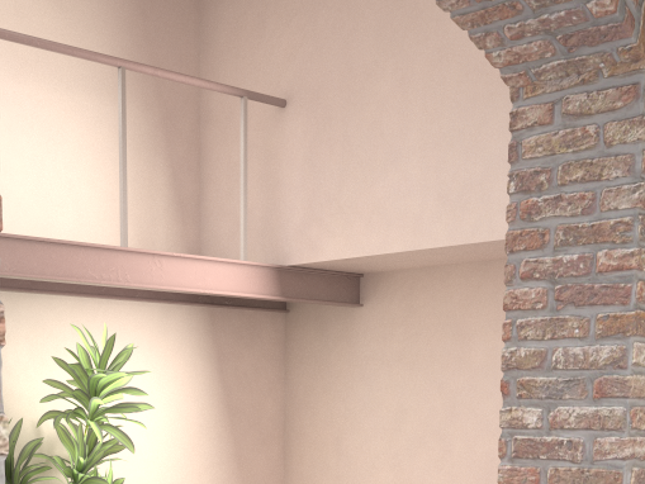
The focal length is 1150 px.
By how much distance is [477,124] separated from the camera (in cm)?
635

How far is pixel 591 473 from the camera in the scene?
2.98 metres

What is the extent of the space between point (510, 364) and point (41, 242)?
136 inches

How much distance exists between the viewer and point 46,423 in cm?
672

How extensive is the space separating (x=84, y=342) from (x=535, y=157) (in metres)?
3.67

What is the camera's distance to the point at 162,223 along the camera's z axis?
7.64m

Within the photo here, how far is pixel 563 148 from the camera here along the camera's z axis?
3179 mm

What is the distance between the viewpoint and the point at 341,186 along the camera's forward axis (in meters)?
6.99

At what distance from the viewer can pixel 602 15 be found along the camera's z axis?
9.79 feet

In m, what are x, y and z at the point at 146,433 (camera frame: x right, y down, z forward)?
(-1.12, 1.18, 7.23)

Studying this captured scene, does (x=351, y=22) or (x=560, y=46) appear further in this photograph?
(x=351, y=22)

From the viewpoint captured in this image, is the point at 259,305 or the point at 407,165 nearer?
the point at 407,165

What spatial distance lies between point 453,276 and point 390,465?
4.10 feet

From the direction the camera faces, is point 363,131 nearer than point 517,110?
No

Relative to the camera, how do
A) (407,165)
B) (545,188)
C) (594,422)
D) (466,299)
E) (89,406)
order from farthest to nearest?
(466,299), (407,165), (89,406), (545,188), (594,422)

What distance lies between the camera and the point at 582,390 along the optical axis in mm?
3037

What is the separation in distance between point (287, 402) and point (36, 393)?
2018 millimetres

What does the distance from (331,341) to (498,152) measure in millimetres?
2123

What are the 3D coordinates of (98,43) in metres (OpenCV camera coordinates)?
(-1.35, -1.14, 7.44)

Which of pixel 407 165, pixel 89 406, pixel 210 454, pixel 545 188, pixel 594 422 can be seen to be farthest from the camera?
pixel 210 454

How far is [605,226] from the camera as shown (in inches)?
120

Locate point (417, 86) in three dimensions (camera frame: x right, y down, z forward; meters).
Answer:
(0.50, -0.79, 6.66)

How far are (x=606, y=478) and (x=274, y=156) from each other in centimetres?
471
